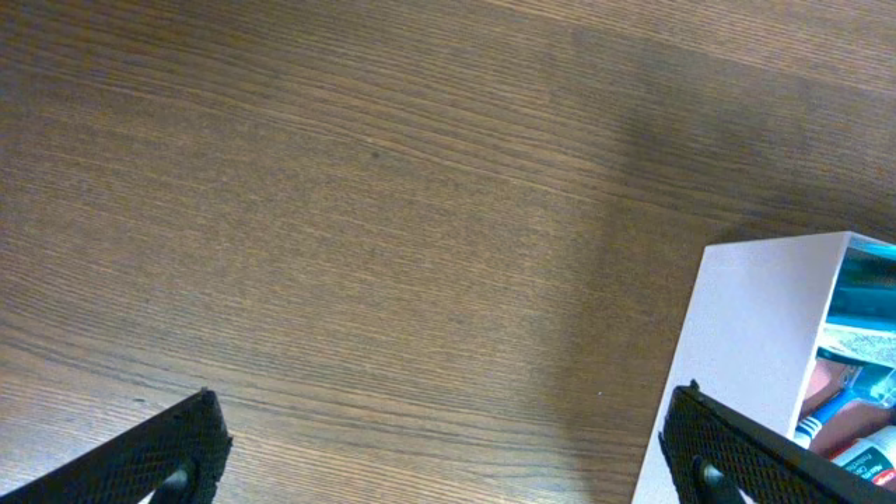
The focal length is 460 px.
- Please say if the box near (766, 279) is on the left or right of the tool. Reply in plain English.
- Right for the box near (766, 279).
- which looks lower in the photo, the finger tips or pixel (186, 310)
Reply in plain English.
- The finger tips are lower in the photo.
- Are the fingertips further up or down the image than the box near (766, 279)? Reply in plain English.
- In the image, the fingertips appear further down.
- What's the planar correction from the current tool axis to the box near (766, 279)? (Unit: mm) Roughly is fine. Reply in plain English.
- Move the gripper 148 millimetres right and 31 millimetres down.
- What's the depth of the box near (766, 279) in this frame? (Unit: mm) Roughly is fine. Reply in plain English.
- I'd say 209 millimetres.
